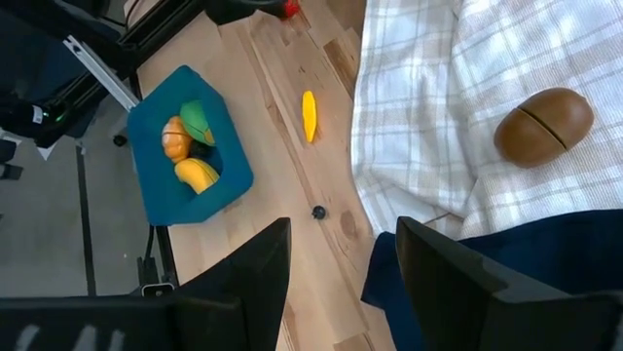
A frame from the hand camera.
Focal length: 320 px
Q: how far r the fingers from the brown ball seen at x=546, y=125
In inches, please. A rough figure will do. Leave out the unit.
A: 8
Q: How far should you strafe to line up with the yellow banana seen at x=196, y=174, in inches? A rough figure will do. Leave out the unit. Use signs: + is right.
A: -7
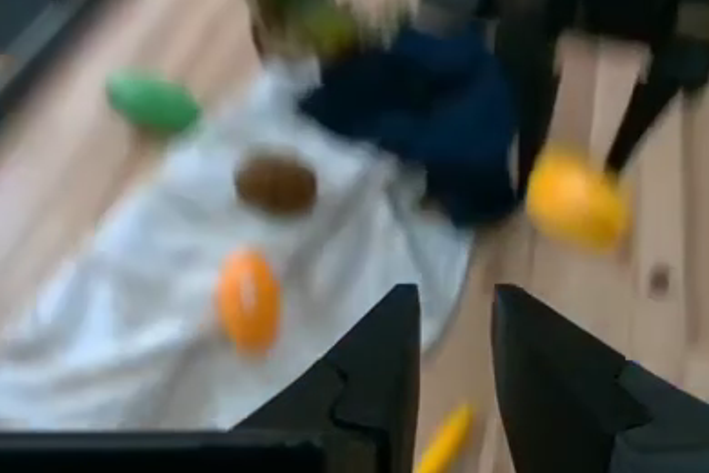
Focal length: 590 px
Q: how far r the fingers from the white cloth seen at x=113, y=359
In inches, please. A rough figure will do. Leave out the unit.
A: 14
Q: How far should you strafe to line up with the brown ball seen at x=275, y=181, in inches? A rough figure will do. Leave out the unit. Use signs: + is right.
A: -5
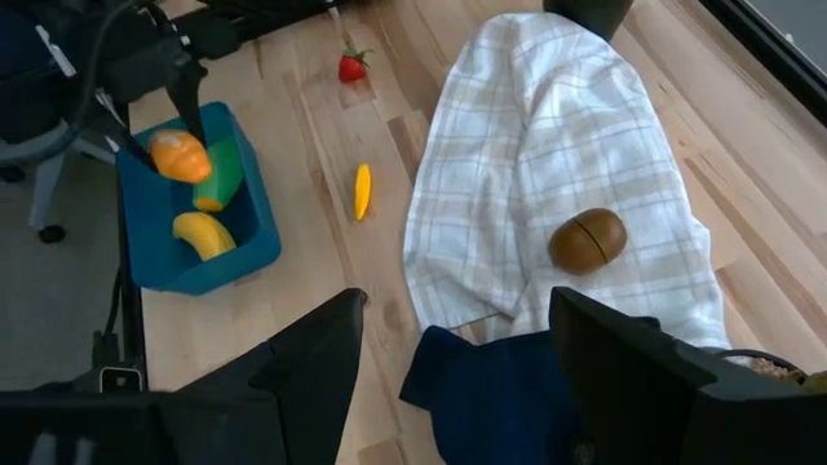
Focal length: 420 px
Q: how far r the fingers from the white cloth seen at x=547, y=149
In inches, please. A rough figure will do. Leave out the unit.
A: 14
